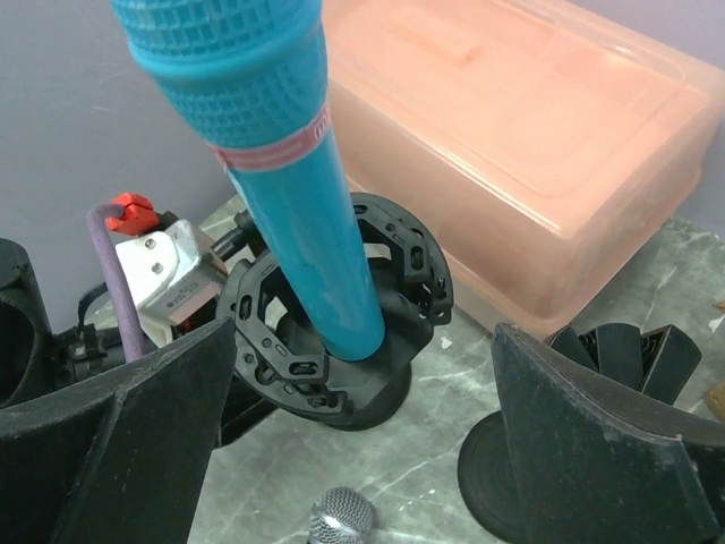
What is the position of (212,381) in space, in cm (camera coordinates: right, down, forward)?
(-4.0, 2.9, 13.2)

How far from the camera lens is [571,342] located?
17.7 centimetres

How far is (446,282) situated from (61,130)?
420 millimetres

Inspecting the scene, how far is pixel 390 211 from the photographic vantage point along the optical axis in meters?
0.229

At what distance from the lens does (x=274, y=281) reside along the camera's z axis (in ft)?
0.705

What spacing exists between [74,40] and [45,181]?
0.447 feet

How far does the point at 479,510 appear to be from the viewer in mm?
399

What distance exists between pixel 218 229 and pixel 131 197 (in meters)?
0.348

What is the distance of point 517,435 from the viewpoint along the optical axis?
120 millimetres

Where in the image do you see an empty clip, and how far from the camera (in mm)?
[622,351], 174 mm

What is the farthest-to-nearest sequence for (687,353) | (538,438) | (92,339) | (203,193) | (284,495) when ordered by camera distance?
(203,193), (284,495), (92,339), (687,353), (538,438)

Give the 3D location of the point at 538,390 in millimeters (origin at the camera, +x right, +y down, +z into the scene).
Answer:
(38, 25, 104)

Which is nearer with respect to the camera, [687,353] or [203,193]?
[687,353]

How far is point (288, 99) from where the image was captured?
12.4cm

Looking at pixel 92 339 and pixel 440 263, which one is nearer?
pixel 440 263

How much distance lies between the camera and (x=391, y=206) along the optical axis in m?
0.232

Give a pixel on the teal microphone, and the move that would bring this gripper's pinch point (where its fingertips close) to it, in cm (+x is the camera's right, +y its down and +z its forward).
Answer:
(276, 170), offset (-2.4, -4.7, -0.7)

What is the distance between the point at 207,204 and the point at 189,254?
1.309 feet

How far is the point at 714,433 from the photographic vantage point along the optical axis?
64mm
